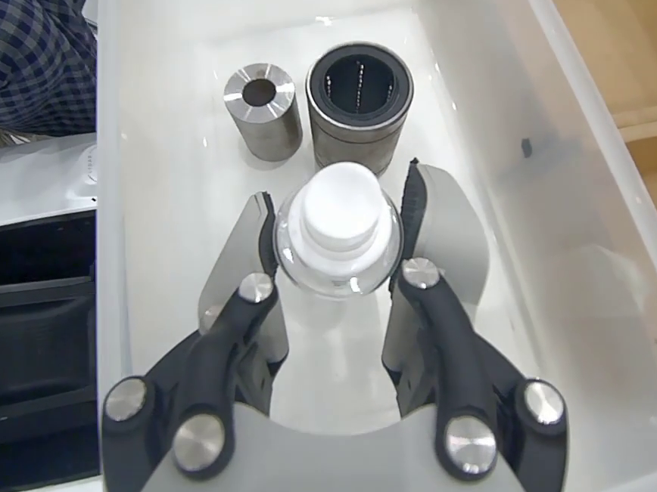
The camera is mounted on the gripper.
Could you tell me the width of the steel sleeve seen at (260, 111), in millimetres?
I'd estimate 35 mm.

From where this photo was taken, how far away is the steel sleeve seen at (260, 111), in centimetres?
Maybe 19.2 cm.

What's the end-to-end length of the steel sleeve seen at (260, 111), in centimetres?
around 5.9 cm

